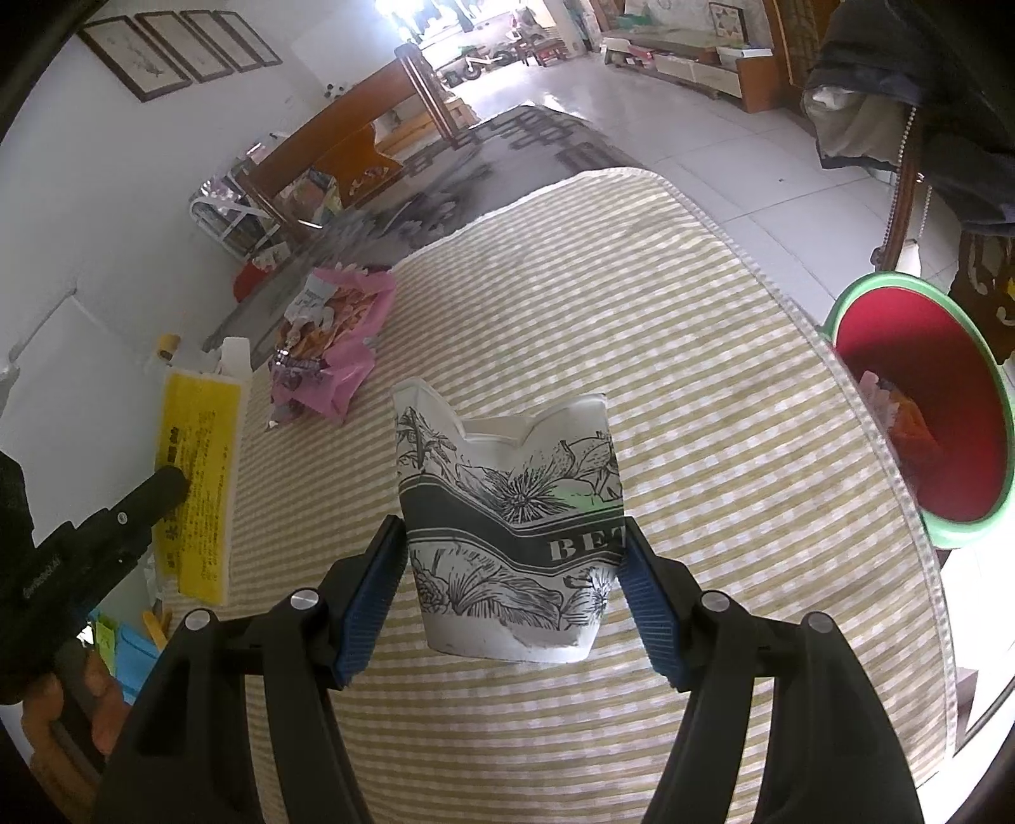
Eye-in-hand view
After turning the printed photo 360 degrees, which side of the crushed white paper cup is the crumpled pink snack wrapper on, left or right?
1: left 2: right
1

If the crumpled pink snack wrapper were pushed a little toward the left edge of the frame, would it get farther from the centre?
1: no 2: yes
2

If the crumpled pink snack wrapper and the crushed white paper cup were towed in a line straight toward the camera, would the crushed white paper cup be in front?
1: yes 2: no
1

A rope from the camera is just long enough to reach the crumpled pink snack wrapper. Would it reach the crushed white paper cup too?
1: no 2: yes
2

